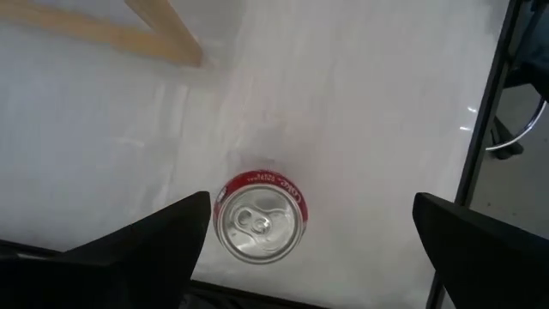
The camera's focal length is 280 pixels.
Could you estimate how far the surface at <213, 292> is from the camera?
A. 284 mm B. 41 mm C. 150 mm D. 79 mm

A.

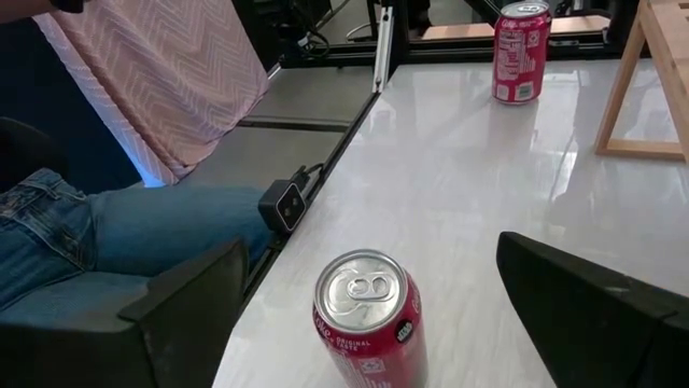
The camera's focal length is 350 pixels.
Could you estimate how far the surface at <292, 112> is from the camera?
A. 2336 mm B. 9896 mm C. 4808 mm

A.

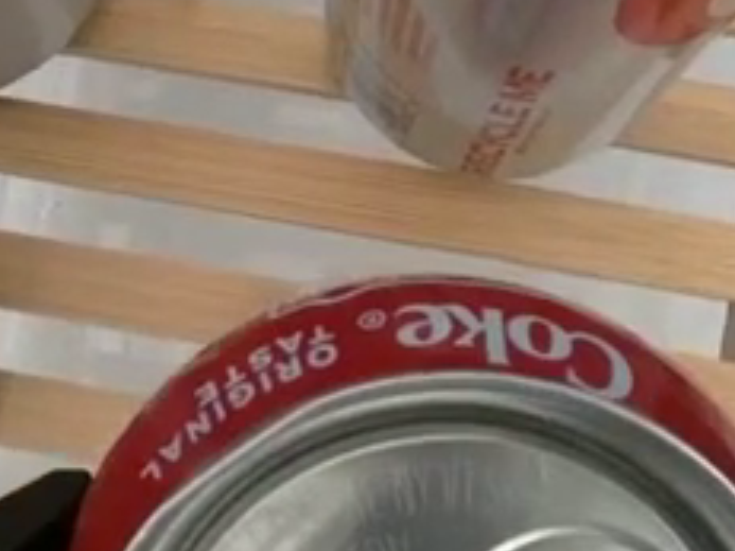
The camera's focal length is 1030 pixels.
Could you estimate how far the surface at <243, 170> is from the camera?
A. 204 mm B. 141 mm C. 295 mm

A.

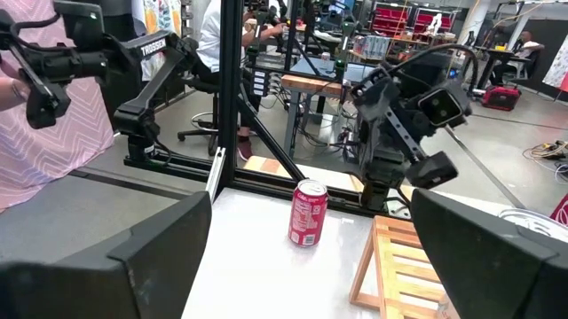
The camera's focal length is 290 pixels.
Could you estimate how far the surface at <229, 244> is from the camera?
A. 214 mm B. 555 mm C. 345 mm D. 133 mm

B.

